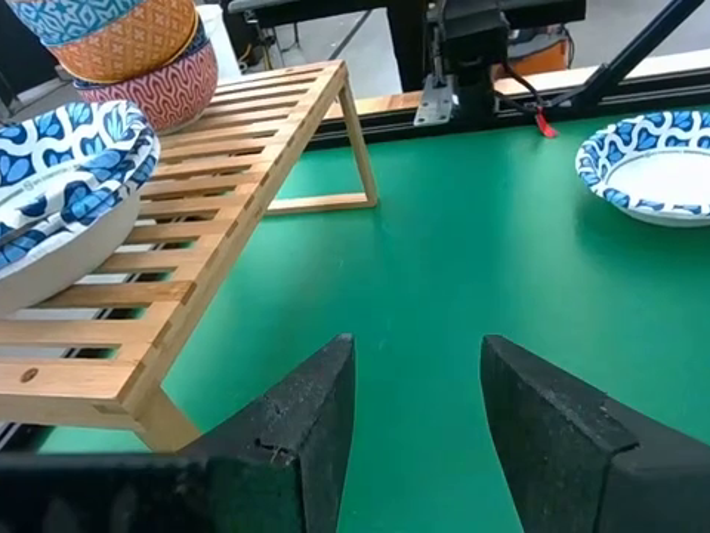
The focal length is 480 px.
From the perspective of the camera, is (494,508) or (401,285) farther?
(401,285)

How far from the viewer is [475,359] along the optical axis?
1.248ft

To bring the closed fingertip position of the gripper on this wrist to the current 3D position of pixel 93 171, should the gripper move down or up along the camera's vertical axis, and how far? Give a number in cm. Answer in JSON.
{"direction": "up", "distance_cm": 6.7}

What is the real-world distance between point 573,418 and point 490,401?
32mm

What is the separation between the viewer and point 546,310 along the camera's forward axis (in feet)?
1.31

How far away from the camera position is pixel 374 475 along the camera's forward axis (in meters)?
0.33

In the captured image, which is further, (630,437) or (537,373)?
(537,373)

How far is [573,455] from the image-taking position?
6.4cm

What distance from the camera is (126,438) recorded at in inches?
16.09

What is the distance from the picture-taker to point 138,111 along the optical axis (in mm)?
283

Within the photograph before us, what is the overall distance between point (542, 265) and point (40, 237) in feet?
1.27

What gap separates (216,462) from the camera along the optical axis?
1.47 inches

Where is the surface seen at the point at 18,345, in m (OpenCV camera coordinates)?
(-0.169, 0.040, 0.246)

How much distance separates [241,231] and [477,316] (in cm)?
22.3

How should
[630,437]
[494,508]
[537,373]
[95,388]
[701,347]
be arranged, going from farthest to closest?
[701,347] → [494,508] → [95,388] → [537,373] → [630,437]

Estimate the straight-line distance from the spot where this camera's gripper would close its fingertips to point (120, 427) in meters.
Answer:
0.17

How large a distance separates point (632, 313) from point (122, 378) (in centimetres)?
36.4

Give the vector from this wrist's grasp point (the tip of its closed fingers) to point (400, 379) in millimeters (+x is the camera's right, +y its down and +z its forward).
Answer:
(22, 71, 276)

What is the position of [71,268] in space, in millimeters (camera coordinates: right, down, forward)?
(-145, 1, 250)

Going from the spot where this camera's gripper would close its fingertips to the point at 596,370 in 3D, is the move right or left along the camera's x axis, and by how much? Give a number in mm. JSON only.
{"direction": "right", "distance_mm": 164}

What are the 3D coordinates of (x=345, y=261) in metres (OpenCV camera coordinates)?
(-0.010, -0.006, 0.524)

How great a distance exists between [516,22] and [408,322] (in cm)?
78.1

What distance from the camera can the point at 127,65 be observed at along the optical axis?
1.232 feet

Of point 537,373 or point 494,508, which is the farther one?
point 494,508

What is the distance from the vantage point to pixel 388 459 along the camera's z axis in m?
0.34

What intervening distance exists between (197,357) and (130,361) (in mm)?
259

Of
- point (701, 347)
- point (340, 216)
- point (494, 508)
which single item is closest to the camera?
point (494, 508)
